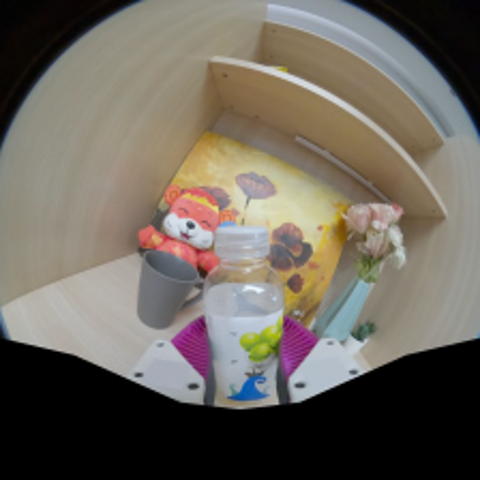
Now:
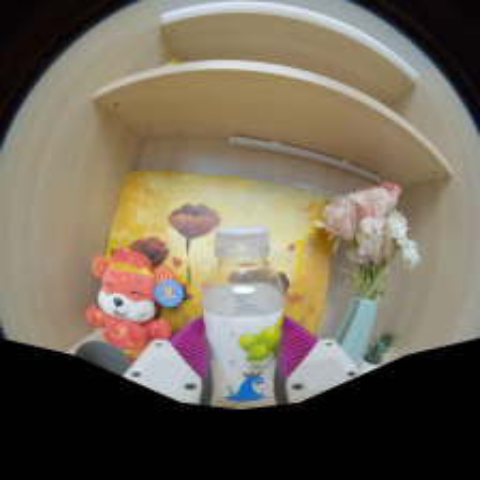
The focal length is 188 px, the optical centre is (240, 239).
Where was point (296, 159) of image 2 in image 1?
[336, 168]
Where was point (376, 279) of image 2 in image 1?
[372, 268]
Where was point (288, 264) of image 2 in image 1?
[314, 239]
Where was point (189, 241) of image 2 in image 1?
[249, 199]
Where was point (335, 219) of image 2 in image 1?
[356, 215]
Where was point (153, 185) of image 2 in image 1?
[227, 148]
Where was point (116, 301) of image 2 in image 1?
[189, 223]
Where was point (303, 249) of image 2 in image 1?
[327, 232]
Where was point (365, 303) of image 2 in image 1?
[361, 283]
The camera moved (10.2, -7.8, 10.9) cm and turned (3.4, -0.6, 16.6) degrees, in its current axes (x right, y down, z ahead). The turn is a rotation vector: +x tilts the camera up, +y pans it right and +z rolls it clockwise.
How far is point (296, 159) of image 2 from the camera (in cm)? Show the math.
In image 1: (336, 168)
Lens distortion: too large to triangulate
Depth ≈ 41.1 cm
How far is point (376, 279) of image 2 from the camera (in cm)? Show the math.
In image 1: (372, 268)
Lens distortion: too large to triangulate
Depth ≈ 27.7 cm
